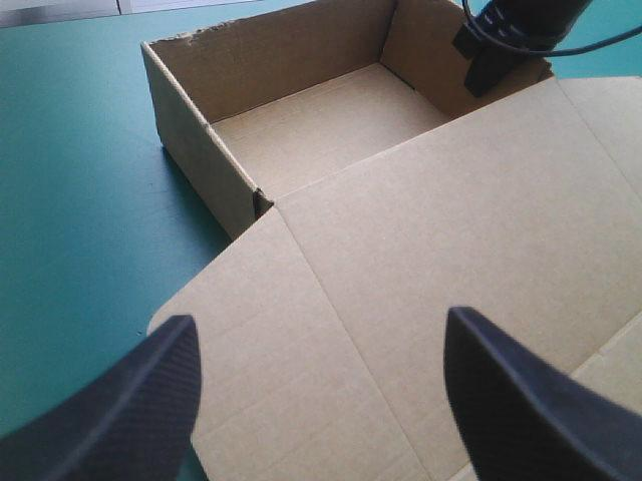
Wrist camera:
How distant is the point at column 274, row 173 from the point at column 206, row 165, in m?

0.096 m

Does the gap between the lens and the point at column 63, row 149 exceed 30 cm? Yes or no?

yes

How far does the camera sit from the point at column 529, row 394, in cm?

7.9 cm

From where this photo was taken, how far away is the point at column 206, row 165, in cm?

35.9 cm

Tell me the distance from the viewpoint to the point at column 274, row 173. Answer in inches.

17.5 in

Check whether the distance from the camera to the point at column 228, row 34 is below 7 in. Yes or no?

no

